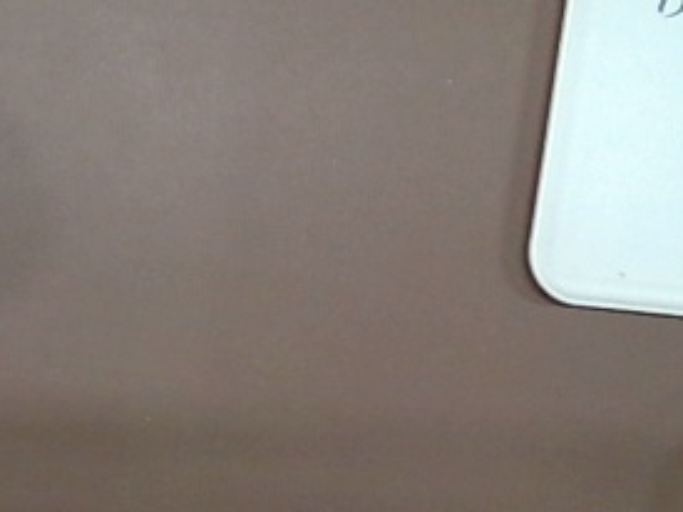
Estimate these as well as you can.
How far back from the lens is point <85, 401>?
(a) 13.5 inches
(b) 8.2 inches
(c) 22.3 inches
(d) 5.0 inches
c
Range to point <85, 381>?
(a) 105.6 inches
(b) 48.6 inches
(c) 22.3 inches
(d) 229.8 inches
c
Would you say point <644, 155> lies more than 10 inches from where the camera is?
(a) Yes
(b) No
a
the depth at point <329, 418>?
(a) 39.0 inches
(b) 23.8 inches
b
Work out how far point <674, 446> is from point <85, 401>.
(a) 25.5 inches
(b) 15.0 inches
b
